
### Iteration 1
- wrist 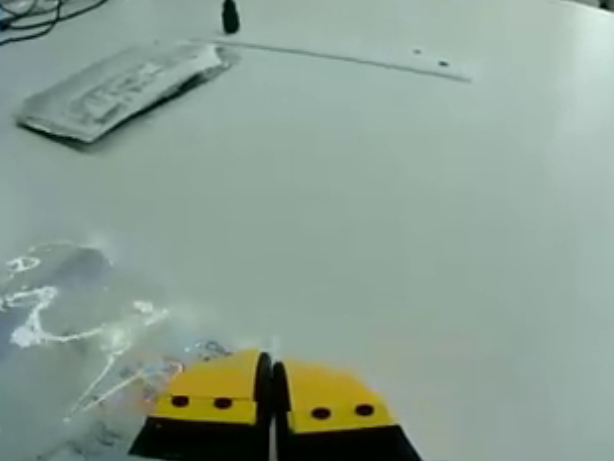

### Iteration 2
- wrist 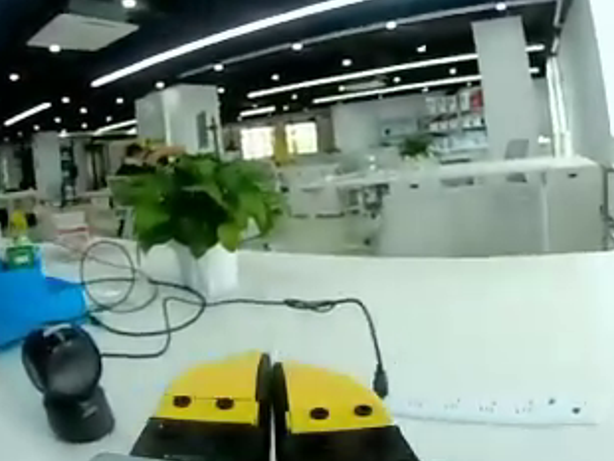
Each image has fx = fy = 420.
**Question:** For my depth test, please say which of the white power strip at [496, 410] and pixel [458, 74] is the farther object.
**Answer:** pixel [458, 74]

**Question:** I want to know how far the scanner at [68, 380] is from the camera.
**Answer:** 14.9 inches

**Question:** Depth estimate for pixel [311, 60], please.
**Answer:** 174.8 inches

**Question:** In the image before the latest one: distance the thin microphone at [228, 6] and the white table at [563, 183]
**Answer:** 14.1 inches

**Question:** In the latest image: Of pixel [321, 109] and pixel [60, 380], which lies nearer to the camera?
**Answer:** pixel [60, 380]

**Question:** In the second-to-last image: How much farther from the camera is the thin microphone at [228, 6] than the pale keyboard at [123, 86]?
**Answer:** 4.2 inches

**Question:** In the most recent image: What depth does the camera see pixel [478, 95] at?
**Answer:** 174.6 inches

